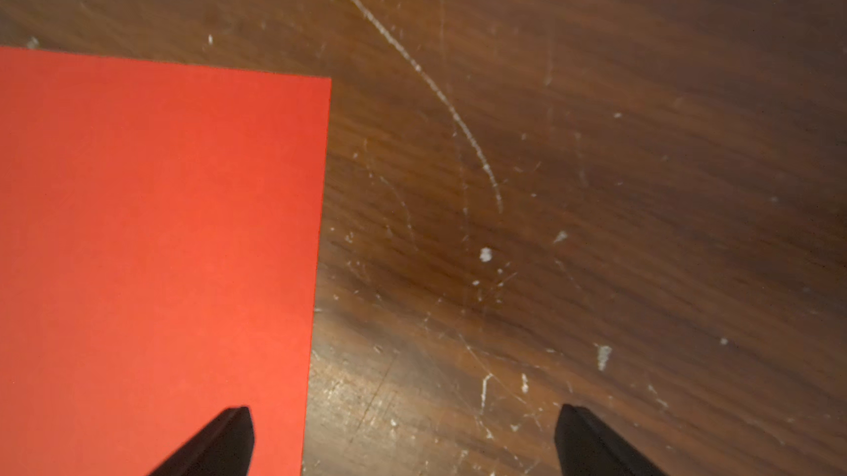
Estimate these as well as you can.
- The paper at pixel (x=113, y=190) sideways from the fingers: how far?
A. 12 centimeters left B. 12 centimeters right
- A
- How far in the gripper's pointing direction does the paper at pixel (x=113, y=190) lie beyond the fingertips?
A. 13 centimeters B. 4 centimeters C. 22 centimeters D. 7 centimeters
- D
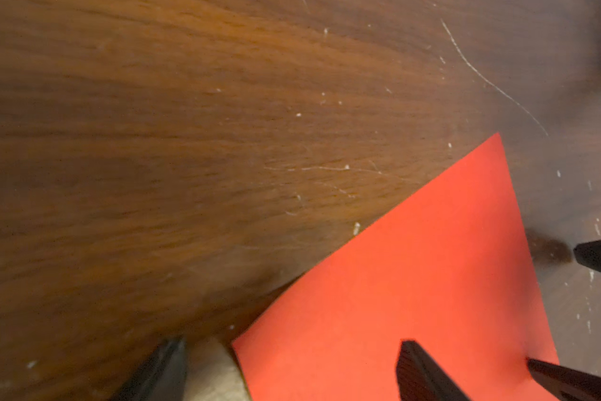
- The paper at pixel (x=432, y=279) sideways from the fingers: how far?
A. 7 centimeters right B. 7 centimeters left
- A
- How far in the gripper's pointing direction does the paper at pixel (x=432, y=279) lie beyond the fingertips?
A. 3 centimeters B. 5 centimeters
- B
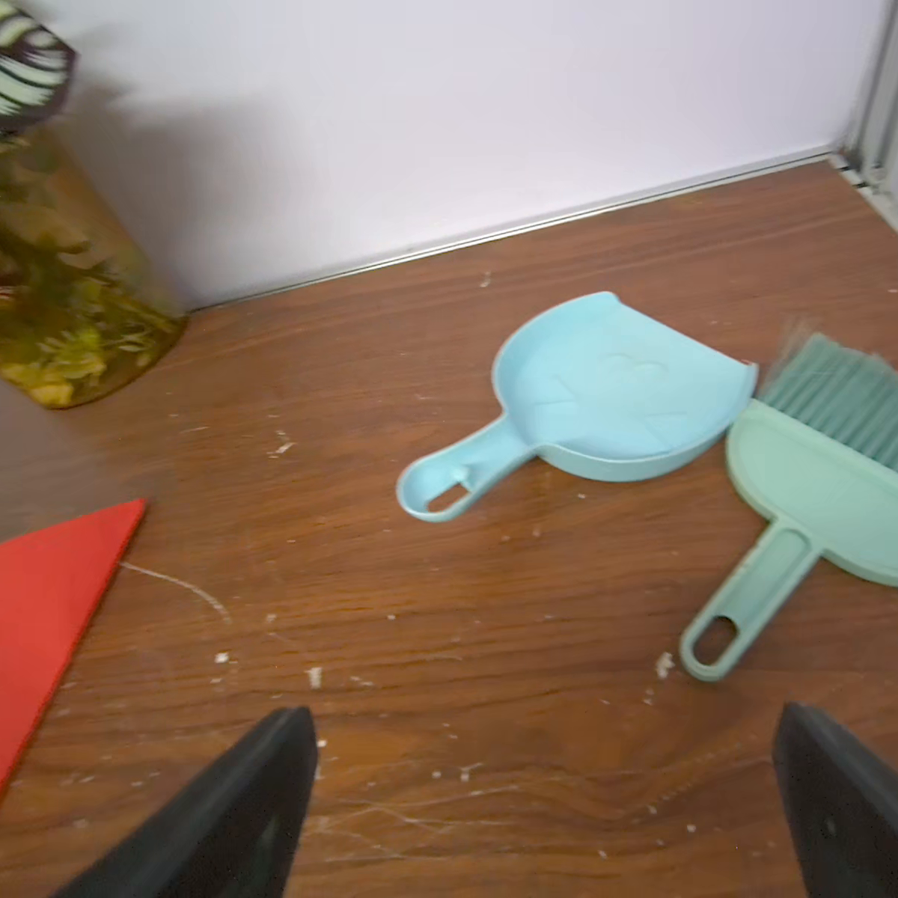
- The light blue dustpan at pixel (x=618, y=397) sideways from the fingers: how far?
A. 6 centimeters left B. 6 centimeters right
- B
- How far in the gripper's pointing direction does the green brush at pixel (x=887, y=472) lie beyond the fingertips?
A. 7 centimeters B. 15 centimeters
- B
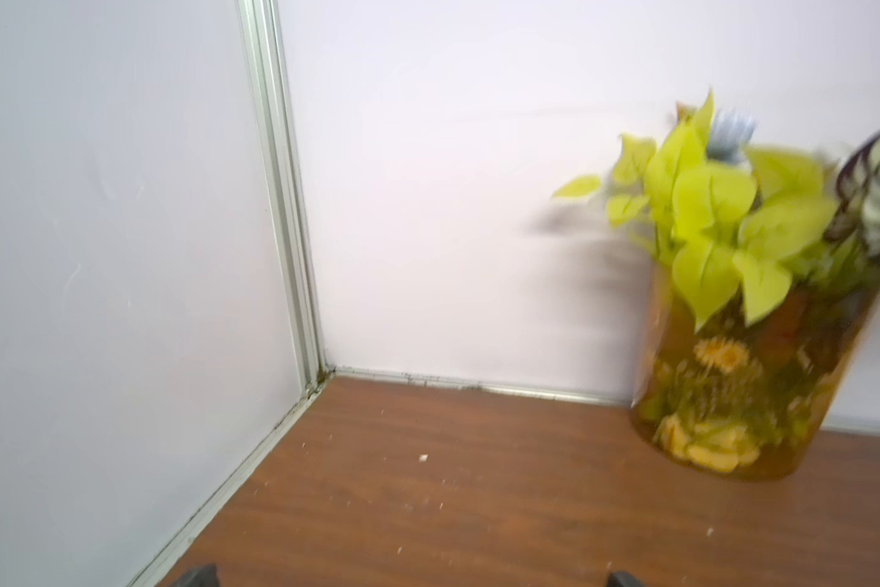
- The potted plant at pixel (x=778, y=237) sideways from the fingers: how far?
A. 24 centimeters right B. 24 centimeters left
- A
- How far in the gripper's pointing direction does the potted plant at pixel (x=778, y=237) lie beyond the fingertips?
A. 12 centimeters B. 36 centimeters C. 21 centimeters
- C
